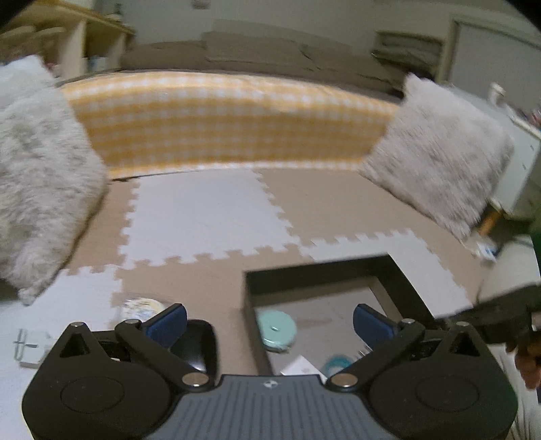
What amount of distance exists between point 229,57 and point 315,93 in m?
1.123

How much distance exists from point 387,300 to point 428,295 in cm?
11.3

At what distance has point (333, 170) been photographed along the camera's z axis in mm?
675

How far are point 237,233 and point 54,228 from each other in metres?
0.301

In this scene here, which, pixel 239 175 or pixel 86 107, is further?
pixel 239 175

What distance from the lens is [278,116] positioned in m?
0.512

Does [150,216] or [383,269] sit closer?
[383,269]

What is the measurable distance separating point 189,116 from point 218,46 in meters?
1.277

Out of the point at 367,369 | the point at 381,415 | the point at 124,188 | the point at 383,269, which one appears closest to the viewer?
the point at 381,415

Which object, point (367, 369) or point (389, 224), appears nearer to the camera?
point (367, 369)

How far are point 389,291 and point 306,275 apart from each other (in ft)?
0.407

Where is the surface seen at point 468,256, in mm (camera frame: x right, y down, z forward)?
(476, 23, 467)

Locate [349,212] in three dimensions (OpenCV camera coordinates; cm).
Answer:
(16.8, -7.2, 51.3)

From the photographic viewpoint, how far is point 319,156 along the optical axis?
0.642 meters

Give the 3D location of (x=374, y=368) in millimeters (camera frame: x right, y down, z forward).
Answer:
(31, 36, 64)

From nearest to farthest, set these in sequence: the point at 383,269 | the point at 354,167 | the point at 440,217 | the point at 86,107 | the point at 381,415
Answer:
the point at 381,415 → the point at 383,269 → the point at 86,107 → the point at 440,217 → the point at 354,167

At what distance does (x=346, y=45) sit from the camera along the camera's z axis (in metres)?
1.588

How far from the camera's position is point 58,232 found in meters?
0.274

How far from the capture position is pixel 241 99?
18.05 inches

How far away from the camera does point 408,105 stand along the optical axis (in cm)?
54.1

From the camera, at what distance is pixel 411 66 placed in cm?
138.7

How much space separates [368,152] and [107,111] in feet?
2.261

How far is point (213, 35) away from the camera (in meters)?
1.255
